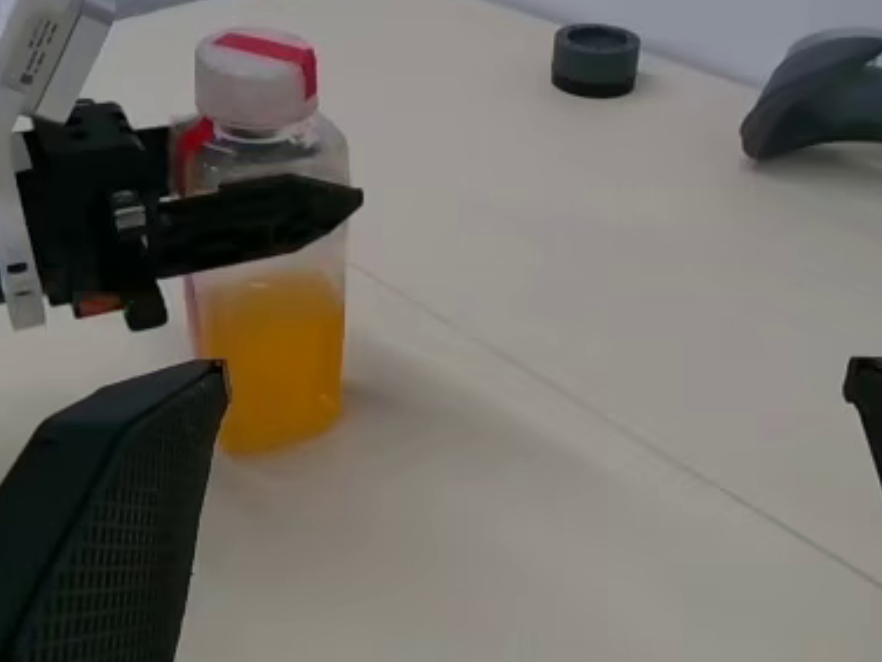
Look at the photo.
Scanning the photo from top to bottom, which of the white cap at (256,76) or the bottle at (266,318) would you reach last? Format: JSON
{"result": "the bottle"}
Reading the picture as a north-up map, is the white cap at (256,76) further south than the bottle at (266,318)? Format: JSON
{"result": "no"}
